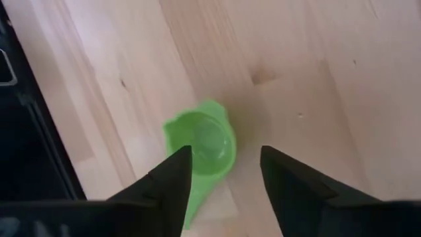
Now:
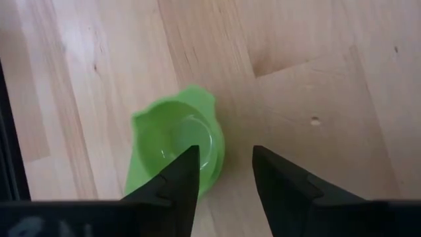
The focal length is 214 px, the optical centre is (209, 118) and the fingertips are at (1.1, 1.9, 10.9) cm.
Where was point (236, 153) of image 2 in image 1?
[245, 143]
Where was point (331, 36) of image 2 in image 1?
[307, 53]
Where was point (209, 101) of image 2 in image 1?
[222, 111]
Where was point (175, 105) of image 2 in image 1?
[196, 114]
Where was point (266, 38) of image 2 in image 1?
[259, 54]
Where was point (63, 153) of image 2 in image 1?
[105, 153]
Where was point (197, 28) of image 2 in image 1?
[204, 48]
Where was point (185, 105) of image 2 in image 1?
[204, 114]
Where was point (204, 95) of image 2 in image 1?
[217, 107]
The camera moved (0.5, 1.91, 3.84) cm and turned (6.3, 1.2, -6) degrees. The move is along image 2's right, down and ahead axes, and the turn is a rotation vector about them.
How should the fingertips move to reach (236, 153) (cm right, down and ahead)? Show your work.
Match in image 1: (245, 143)
Lens distortion: small
Without the rotation = (245, 143) rotated by (-6.3, -1.2, 6) degrees = (237, 171)
Parallax in y = 171 - 153 = 18 px
Pixels from centre = 171 - 118 = 53 px
Depth = (focal length * move down - pixels from centre * move ahead) / parallax = (214 * 1.91 - 53 * 3.84) / 18 = (408.74 - 203.52) / 18 = 205.22 / 18 = 11.4 cm
Right of the camera = (x - centre x) * depth / focal length = (236 - 209) * 11.4 / 214 = 1.4 cm
Down from the camera = (y - centre y) * depth / focal length = (153 - 118) * 11.4 / 214 = 1.9 cm
From the fingertips = (right, down, depth) - fingertips = (1.4, 1.9, 11.4) - (1.1, 1.9, 10.9) = (0.3, 0.0, 0.5) cm
Would the fingertips close on that exact spot? yes
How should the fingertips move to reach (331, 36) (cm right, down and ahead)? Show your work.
Match in image 1: (307, 53)
Lens distortion: small
Without the rotation = (307, 53) rotated by (-6.3, -1.2, 6) degrees = (304, 88)
Parallax in y = 88 - 36 = 52 px
Pixels from centre = 88 - 118 = -30 px
Depth = (focal length * move down - pixels from centre * move ahead) / parallax = (214 * 1.91 - (-30) * 3.84) / 52 = (408.74 - (-115.2)) / 52 = 523.94 / 52 = 10.1 cm
Right of the camera = (x - centre x) * depth / focal length = (331 - 209) * 10.1 / 214 = 5.8 cm
Down from the camera = (y - centre y) * depth / focal length = (36 - 118) * 10.1 / 214 = -3.9 cm
From the fingertips = (right, down, depth) - fingertips = (5.8, -3.9, 10.1) - (1.1, 1.9, 10.9) = (4.7, -5.8, -0.8) cm
Would the fingertips close on that exact spot? no
